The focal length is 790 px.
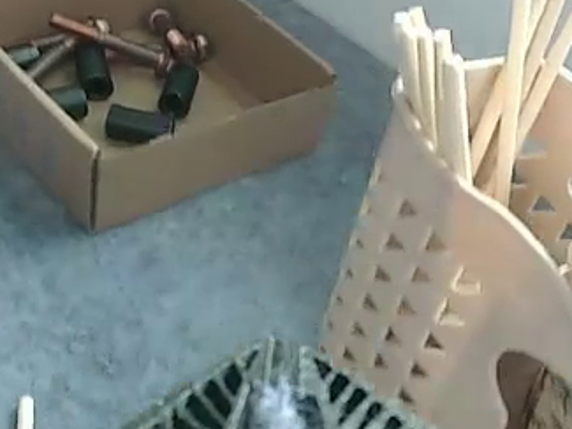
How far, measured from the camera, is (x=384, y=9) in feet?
1.791

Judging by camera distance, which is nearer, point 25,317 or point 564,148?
point 564,148

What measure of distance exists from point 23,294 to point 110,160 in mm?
68

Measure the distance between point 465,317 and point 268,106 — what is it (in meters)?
0.204

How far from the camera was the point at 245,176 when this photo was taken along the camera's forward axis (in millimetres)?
433

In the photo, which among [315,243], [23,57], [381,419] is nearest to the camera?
[381,419]

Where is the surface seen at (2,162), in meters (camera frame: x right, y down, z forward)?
(-0.140, -0.026, 0.405)

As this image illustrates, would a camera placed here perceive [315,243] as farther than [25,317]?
Yes

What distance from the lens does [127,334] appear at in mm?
343

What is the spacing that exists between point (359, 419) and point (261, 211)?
0.311 metres

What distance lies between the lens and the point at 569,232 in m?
0.276

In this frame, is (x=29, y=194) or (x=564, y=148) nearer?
(x=564, y=148)

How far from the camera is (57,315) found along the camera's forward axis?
0.344 metres

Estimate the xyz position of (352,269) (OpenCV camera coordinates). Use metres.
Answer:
(0.024, 0.020, 0.279)

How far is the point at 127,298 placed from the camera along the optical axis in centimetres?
35.8

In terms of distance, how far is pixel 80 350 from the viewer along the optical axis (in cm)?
33.3

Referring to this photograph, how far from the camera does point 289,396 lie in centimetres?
11.5

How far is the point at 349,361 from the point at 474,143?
0.309 feet

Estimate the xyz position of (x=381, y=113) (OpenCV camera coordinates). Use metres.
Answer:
(0.061, -0.065, 0.508)

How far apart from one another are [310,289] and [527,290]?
19.1cm

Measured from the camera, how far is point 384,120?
50.4cm

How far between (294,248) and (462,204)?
193mm

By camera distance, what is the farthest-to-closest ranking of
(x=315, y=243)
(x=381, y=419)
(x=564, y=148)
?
(x=315, y=243), (x=564, y=148), (x=381, y=419)
